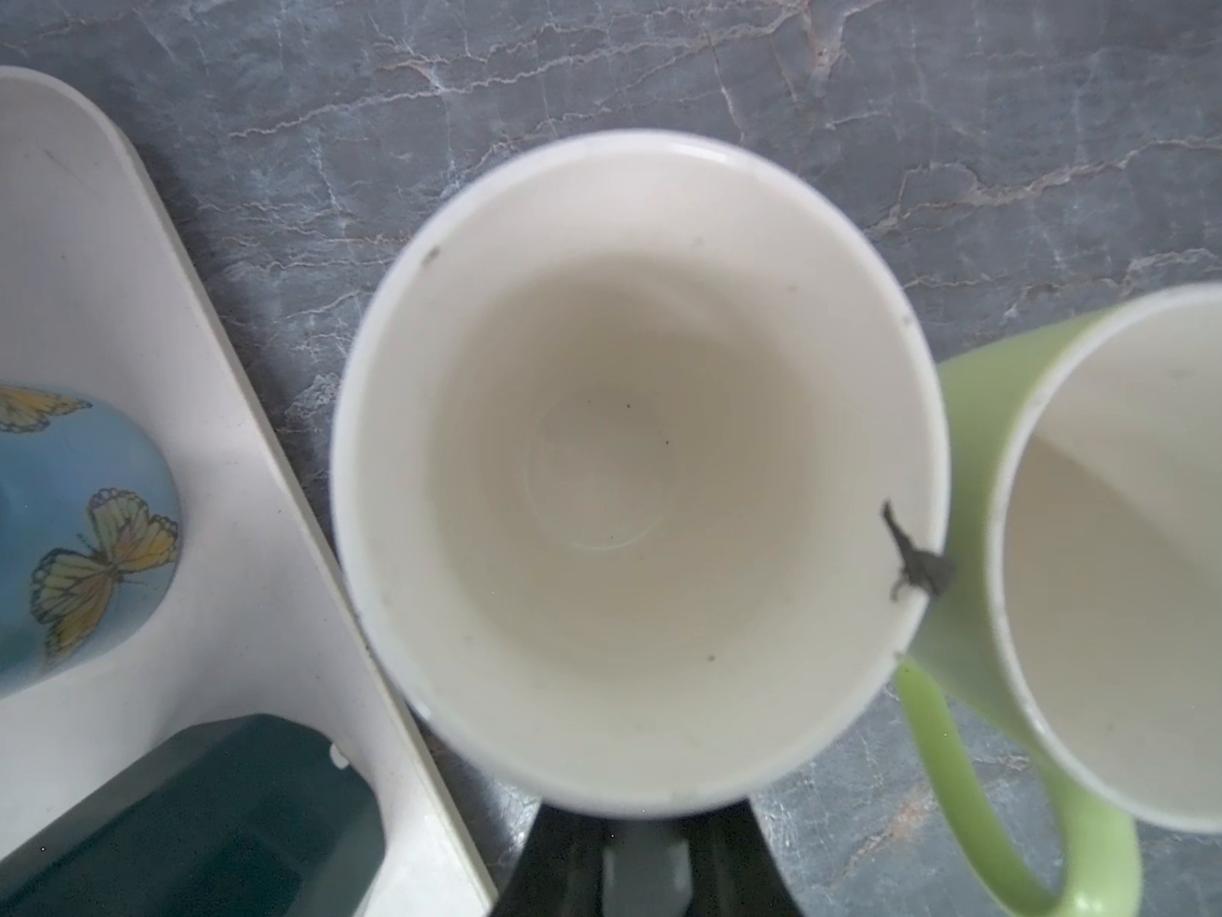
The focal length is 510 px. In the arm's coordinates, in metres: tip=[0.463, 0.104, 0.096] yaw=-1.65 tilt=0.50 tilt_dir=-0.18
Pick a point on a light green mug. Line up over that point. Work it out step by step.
Light green mug: at (1185, 556)
Spot straight below the gripper: (634, 748)
Gap right in the picture ≈ 0.122 m
Gap up in the picture ≈ 0.031 m
Picture right, in the arm's axes = (cos(yaw), sin(yaw)) = (cos(-1.65), sin(-1.65)) = (-0.079, -0.997)
Picture up, in the arm's axes = (-sin(yaw), cos(yaw)) = (0.997, -0.079)
Move = gap right × picture right + gap up × picture up = 0.122 × (-0.079, -0.997) + 0.031 × (0.997, -0.079) = (0.021, -0.124) m
Goal = tip + move = (0.463, 0.104) + (0.021, -0.124) = (0.484, -0.020) m
Length of the move = √(0.021² + (-0.124)²) = 0.126 m
Lined up already (within 0.02 m)? 0.126 ≥ 0.02, so no
